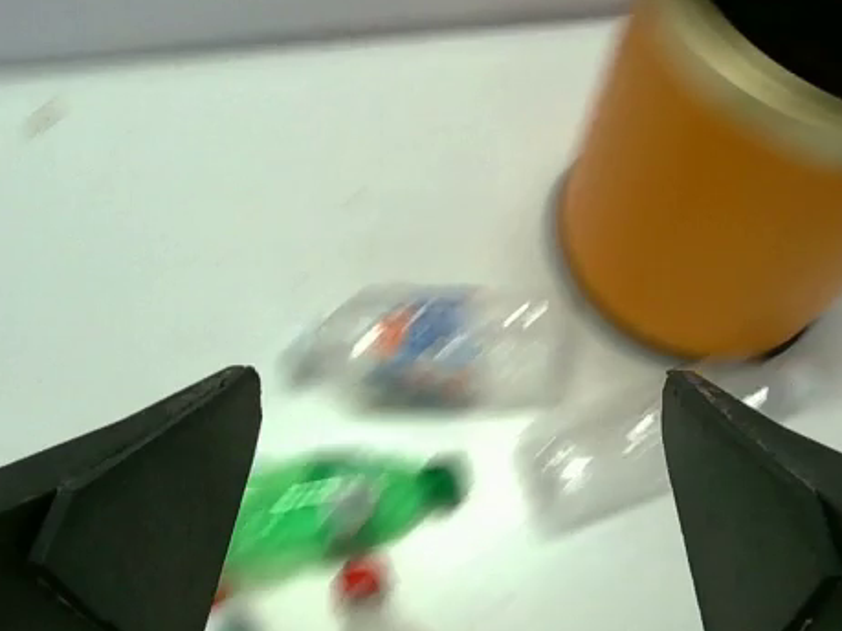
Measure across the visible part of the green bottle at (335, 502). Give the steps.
Actual size ≈ 6.2 cm
Endpoints: (321, 455), (352, 555)
Size in pixels = √((352 − 321)² + (555 − 455)²) = 105 px
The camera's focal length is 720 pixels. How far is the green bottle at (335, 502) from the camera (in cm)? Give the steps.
Depth = focal length × actual size ÷ size in pixels = 720 × 6.2 ÷ 105 = 42.5 cm
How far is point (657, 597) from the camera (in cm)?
46.7
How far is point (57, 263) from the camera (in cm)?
52.8
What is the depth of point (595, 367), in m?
0.535
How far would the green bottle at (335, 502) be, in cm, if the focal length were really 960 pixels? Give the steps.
Depth = focal length × actual size ÷ size in pixels = 960 × 6.2 ÷ 105 = 56.7 cm
